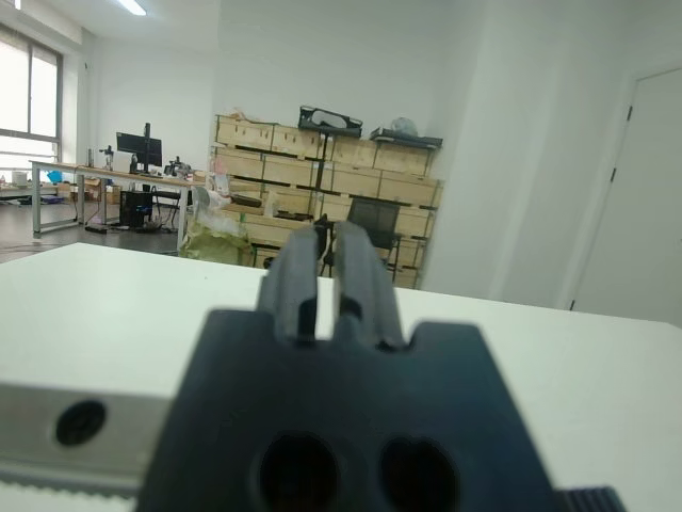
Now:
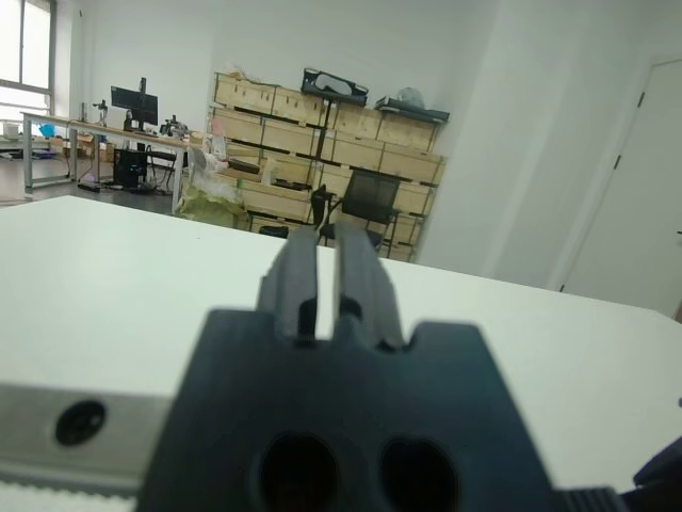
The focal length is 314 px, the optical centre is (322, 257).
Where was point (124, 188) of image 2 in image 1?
[130, 228]
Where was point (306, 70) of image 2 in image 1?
[302, 108]
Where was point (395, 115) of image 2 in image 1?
[390, 144]
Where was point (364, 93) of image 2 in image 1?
[359, 125]
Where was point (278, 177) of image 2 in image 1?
[280, 209]
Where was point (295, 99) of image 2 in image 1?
[293, 135]
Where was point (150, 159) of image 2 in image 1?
[156, 199]
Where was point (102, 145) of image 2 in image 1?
[109, 188]
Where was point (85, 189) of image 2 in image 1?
[92, 231]
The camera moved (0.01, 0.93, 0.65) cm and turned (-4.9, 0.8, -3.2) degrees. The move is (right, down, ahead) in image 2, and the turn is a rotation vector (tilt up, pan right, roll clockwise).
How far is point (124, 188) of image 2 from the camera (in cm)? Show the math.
Same point in image 1: (130, 228)
Lens distortion: small
With the camera's turn undone = (130, 228) rotated by (4.9, -0.8, 3.2) degrees = (124, 189)
Disparity in y = 189 - 188 = 1 px, too small to triangulate
Depth by eye: about 368.6 cm
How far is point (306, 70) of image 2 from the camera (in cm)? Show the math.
Same point in image 1: (302, 108)
Lens distortion: small
With the camera's turn undone = (302, 108) rotated by (4.9, -0.8, 3.2) degrees = (306, 72)
Disparity in y = 72 - 70 = 2 px, too small to triangulate
Depth by eye: about 281.7 cm
